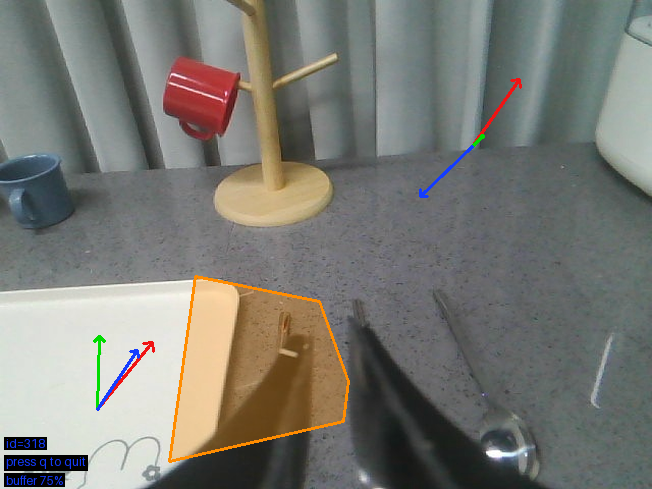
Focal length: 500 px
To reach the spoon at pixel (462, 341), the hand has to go right.
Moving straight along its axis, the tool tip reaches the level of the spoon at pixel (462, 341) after 10.1 inches.
